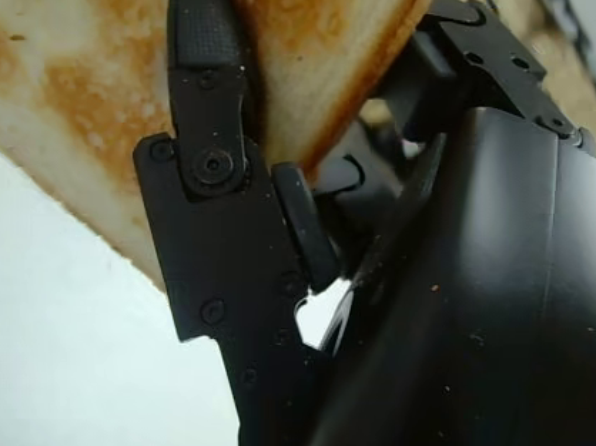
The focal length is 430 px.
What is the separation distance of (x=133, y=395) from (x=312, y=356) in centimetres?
25.0

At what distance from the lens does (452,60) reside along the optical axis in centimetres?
9.1

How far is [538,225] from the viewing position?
0.199 feet

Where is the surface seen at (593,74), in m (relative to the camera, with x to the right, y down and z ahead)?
(1.933, -0.969, 2.606)

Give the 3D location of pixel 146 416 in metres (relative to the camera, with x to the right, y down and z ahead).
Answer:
(-0.093, 0.120, 0.279)

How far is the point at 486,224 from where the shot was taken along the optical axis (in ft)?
0.195

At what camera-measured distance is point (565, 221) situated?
0.062 meters

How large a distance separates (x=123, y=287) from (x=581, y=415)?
30.2 centimetres

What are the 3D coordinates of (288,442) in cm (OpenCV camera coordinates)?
(-0.1, 3.3, 6.6)

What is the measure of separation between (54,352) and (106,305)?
43 mm

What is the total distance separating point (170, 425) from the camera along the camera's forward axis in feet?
0.942

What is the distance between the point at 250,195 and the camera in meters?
0.077

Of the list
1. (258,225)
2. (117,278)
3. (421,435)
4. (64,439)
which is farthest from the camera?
(117,278)

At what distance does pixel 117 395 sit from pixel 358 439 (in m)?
0.260

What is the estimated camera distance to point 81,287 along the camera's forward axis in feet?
0.951

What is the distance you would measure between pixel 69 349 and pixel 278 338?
24.2cm

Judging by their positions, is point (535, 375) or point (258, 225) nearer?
point (535, 375)

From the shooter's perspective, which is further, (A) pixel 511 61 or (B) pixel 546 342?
(A) pixel 511 61

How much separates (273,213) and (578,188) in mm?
51

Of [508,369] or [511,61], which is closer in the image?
[508,369]

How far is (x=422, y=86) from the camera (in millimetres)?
93

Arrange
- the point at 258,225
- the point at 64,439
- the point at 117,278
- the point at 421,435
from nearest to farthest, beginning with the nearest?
the point at 421,435 → the point at 258,225 → the point at 64,439 → the point at 117,278

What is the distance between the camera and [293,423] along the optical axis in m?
0.067
